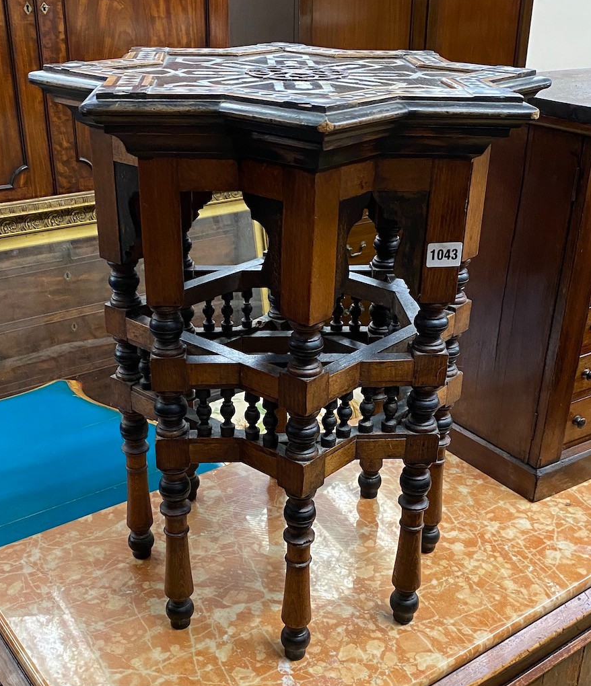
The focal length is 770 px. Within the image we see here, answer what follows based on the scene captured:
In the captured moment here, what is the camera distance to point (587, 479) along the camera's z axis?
57.5 inches

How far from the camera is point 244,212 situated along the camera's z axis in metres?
2.05

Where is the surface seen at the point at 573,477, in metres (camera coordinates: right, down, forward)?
(0.52, 0.25, 1.43)

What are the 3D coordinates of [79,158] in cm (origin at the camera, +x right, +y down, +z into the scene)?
(-49, -42, 179)

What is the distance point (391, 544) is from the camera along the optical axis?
1.24 metres

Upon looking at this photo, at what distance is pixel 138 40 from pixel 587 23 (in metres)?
2.33

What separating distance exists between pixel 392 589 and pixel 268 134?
2.40 feet

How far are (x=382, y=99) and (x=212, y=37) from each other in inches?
50.5

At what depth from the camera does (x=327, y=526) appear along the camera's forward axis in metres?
1.29

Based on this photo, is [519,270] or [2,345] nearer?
[519,270]

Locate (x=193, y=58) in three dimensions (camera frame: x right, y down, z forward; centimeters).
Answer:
(-14, -40, 109)

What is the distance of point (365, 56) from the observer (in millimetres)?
1139

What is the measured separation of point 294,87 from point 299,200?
0.50ft

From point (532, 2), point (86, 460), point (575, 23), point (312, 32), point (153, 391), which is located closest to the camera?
point (153, 391)

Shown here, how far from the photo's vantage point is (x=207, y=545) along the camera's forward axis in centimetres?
124

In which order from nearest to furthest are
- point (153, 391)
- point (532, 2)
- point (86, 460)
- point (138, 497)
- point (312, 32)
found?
point (153, 391)
point (138, 497)
point (86, 460)
point (312, 32)
point (532, 2)

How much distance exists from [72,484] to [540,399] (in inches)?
35.0

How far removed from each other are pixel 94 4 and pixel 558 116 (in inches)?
41.6

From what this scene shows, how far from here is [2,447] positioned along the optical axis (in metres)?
1.59

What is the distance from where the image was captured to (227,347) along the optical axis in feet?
3.36

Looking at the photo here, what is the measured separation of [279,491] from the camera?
1.38 m

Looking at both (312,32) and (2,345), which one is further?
(312,32)

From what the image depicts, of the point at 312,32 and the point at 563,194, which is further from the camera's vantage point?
the point at 312,32
